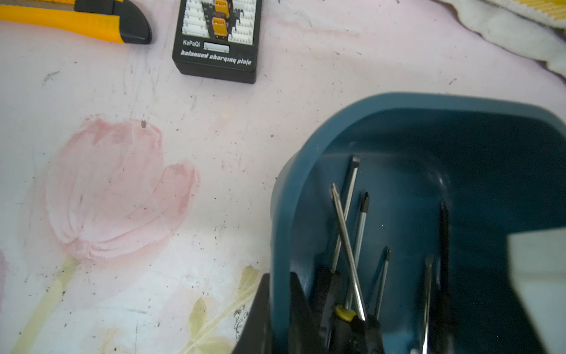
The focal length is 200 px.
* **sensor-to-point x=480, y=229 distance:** 14 cm
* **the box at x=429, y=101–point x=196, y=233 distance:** 16 cm
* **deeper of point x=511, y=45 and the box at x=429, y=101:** point x=511, y=45
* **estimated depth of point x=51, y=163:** 15 cm
